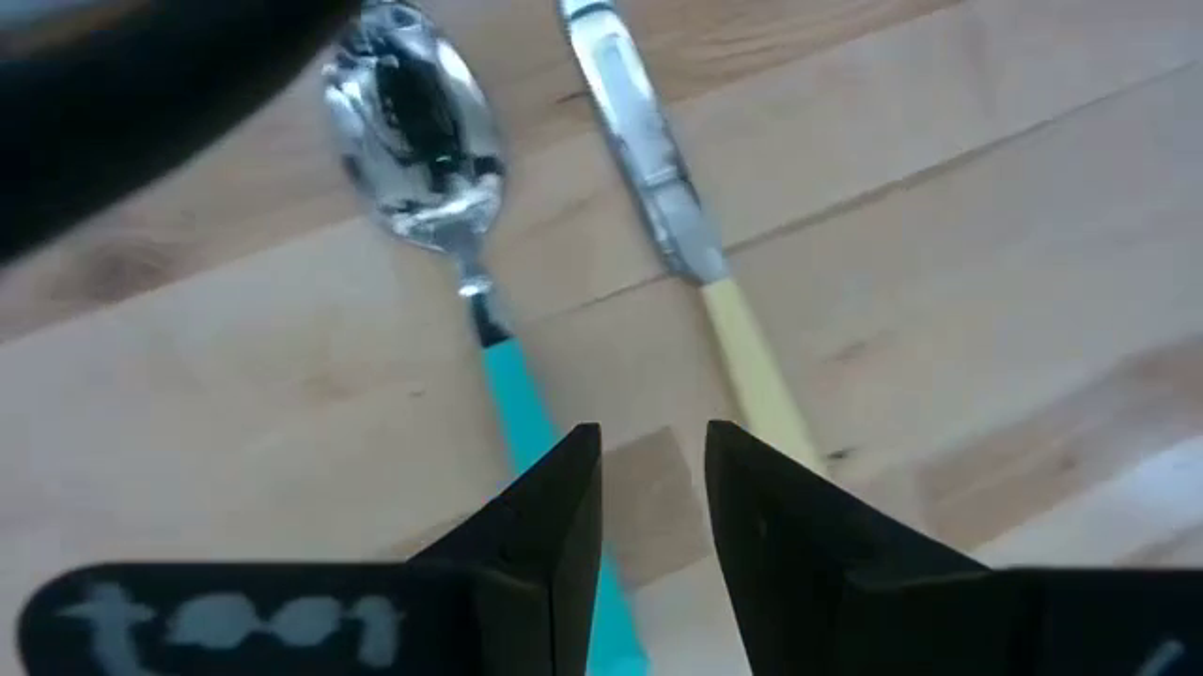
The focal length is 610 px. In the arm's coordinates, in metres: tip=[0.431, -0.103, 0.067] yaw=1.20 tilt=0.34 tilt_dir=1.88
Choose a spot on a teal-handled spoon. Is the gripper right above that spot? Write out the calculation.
Teal-handled spoon: pixel (493, 367)
Spot straight below the gripper: (575, 377)
Gap right in the image ≈ -0.025 m
Gap up in the image ≈ 0.005 m
Image right, in the arm's axes = (cos(yaw), sin(yaw)) = (cos(1.20), sin(1.20)) = (0.362, 0.932)
Image up, in the arm's axes = (-sin(yaw), cos(yaw)) = (-0.932, 0.362)
Move = gap right × image right + gap up × image up = -0.025 × (0.362, 0.932) + 0.005 × (-0.932, 0.362) = (-0.014, -0.021) m
New position = tip + move = (0.431, -0.103) + (-0.014, -0.021) = (0.417, -0.124) m
Length of the move = √((-0.014)² + (-0.021)²) = 0.025 m
Lined up (within 0.02 m)? 0.025 ≥ 0.02, so no
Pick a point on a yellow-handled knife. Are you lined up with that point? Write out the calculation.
Yellow-handled knife: pixel (724, 338)
Spot straight below the gripper: (575, 377)
Gap right in the image ≈ 0.042 m
Gap up in the image ≈ 0.011 m
Image right, in the arm's axes = (cos(yaw), sin(yaw)) = (cos(1.20), sin(1.20)) = (0.362, 0.932)
Image up, in the arm's axes = (-sin(yaw), cos(yaw)) = (-0.932, 0.362)
Move = gap right × image right + gap up × image up = 0.042 × (0.362, 0.932) + 0.011 × (-0.932, 0.362) = (0.005, 0.043) m
New position = tip + move = (0.431, -0.103) + (0.005, 0.043) = (0.436, -0.060) m
Length of the move = √(0.005² + 0.043²) = 0.043 m
Lined up (within 0.02 m)? 0.043 ≥ 0.02, so no
